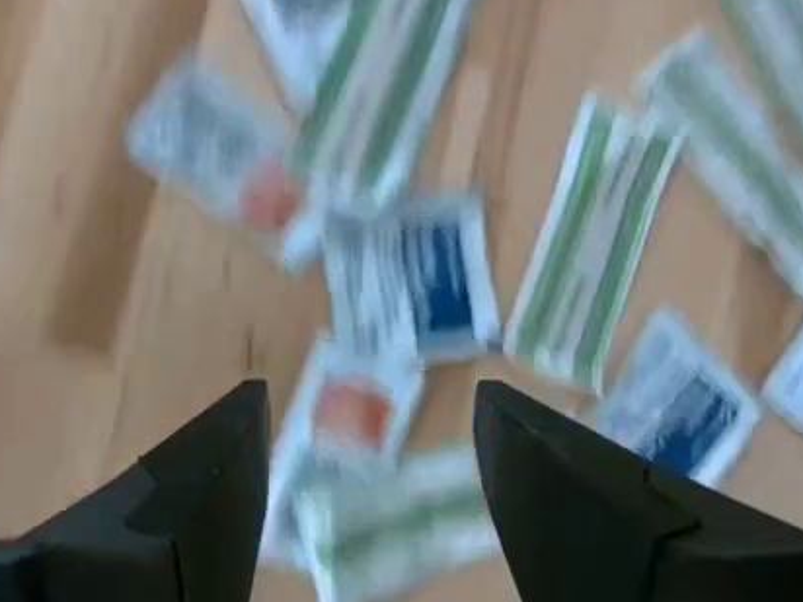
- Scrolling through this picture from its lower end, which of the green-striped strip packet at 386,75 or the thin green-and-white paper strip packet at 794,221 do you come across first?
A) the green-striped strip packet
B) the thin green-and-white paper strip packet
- B
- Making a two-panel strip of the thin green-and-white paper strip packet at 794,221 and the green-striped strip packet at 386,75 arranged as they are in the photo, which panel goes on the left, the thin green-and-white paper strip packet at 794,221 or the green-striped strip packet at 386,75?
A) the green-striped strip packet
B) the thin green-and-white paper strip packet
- A
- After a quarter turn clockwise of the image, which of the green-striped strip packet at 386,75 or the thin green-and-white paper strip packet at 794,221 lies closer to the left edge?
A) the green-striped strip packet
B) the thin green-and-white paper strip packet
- B
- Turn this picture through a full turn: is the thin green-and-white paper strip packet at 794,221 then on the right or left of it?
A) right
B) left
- A
